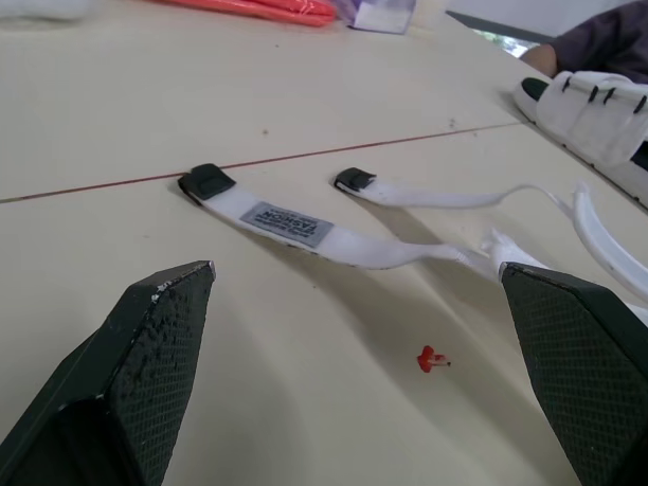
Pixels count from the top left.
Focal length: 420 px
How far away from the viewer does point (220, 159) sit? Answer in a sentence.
The depth of point (220, 159) is 8.3 inches.
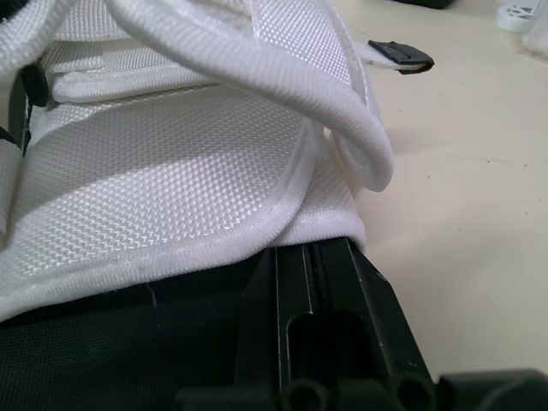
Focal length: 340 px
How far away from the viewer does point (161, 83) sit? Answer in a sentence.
The depth of point (161, 83) is 4.0 inches.
